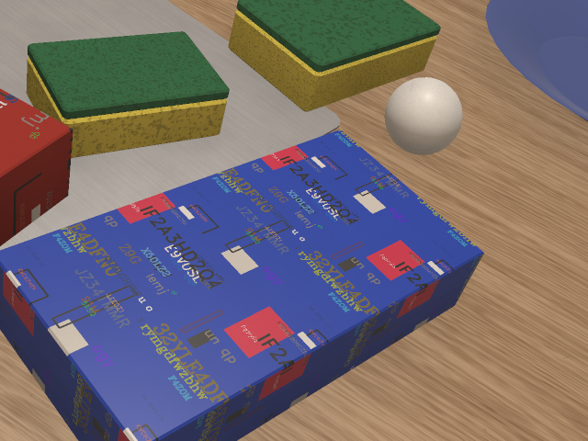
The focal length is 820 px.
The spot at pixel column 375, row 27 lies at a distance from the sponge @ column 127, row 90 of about 6.7 inches.
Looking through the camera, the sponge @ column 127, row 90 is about 15.3 inches away.
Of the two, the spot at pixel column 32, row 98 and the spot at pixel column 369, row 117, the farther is the spot at pixel column 369, row 117.
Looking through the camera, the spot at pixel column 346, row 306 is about 12.2 inches away.
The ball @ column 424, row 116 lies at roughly 17.0 inches from the camera.
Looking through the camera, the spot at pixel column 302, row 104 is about 18.1 inches away.
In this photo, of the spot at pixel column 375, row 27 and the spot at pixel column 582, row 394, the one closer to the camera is the spot at pixel column 582, row 394.
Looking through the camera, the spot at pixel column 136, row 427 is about 9.9 inches away.
